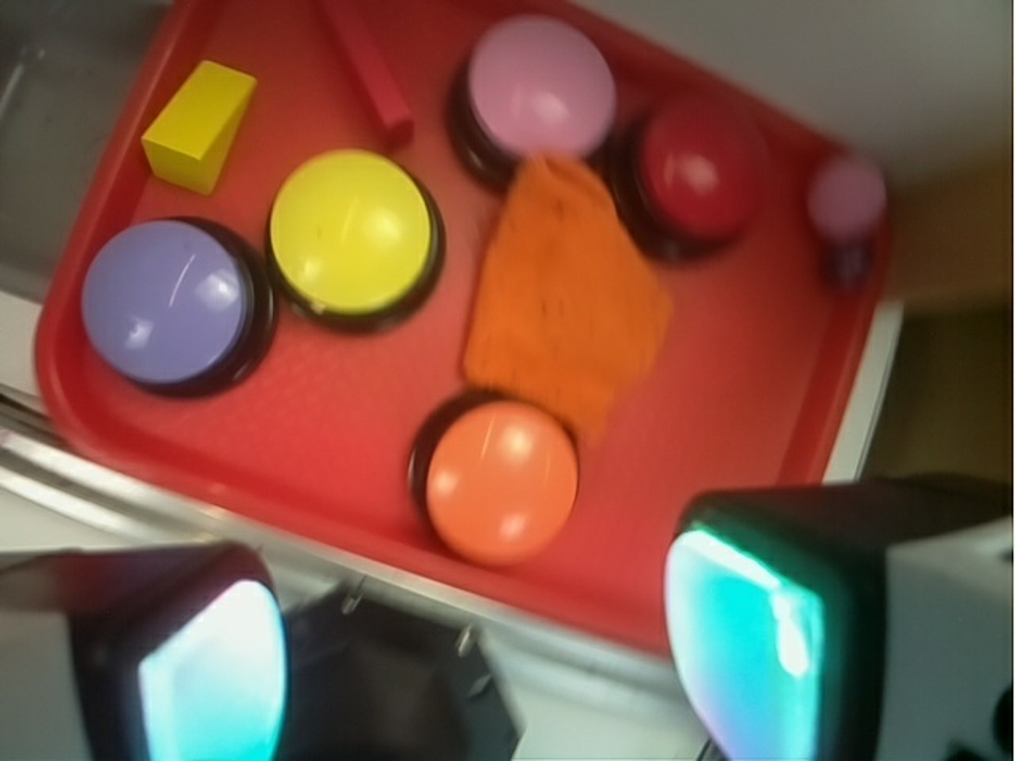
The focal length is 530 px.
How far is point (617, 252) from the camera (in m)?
0.248
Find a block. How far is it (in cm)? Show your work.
Position in the image: (187, 141)
Edge pixels: (162, 109), (234, 139)
Size in the image = sqrt((234 - 162)^2 + (139 - 109)^2) = 78 px
True size: about 3.5 cm
Depth = focal length * true size / size in the image = 530 * 3.5 / 78 = 23.8 cm
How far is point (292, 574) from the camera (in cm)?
25.8
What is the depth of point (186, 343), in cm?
22.5
